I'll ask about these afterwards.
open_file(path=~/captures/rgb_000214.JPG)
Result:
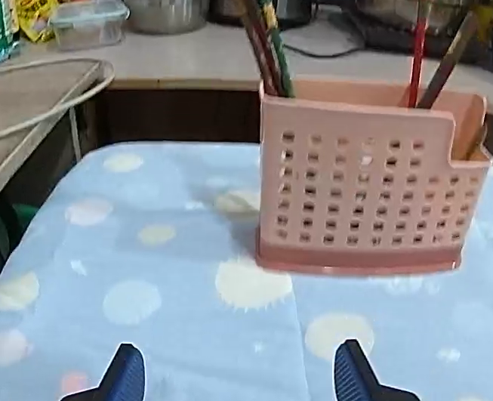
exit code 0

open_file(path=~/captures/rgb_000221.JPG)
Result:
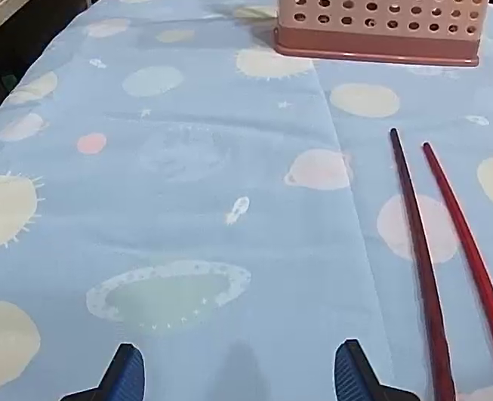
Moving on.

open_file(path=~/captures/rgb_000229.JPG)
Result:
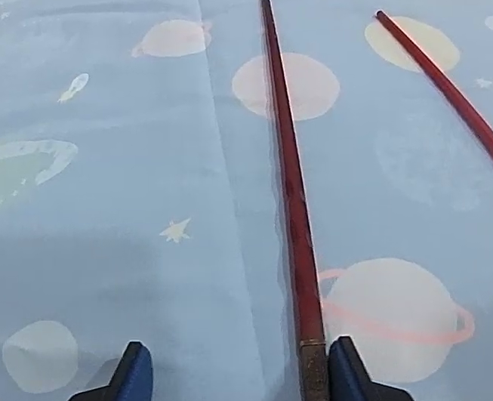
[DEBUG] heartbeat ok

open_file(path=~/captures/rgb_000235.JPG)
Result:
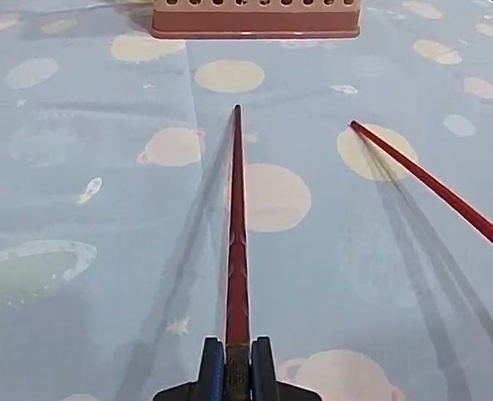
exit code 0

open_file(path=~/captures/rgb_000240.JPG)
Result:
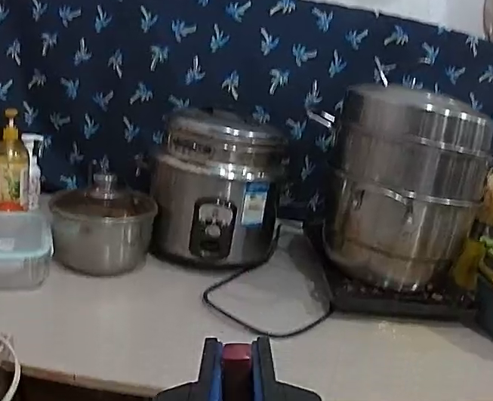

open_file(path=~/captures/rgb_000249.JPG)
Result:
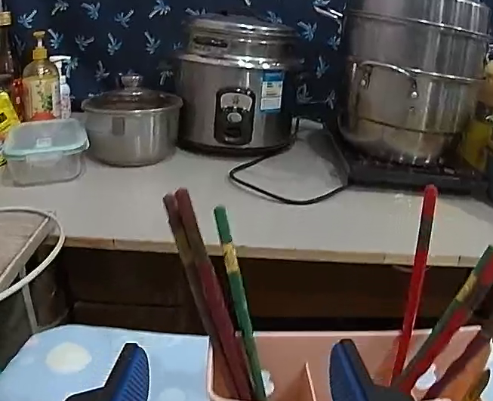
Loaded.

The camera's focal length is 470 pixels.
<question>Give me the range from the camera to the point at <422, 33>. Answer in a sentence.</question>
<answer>The camera is 27.4 inches from the point at <422, 33>.</answer>
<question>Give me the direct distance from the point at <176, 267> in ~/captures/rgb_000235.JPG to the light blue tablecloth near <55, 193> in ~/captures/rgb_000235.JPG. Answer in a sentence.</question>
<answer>That's roughly 3.4 inches.</answer>
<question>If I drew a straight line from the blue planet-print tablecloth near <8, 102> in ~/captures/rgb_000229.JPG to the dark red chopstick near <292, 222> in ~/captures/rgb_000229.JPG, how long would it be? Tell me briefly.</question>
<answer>roughly 5.8 inches</answer>
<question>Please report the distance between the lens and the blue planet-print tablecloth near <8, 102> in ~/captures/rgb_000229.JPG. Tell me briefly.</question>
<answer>About 7.7 inches.</answer>
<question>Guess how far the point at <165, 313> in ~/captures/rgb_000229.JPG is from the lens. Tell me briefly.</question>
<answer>5.2 inches.</answer>
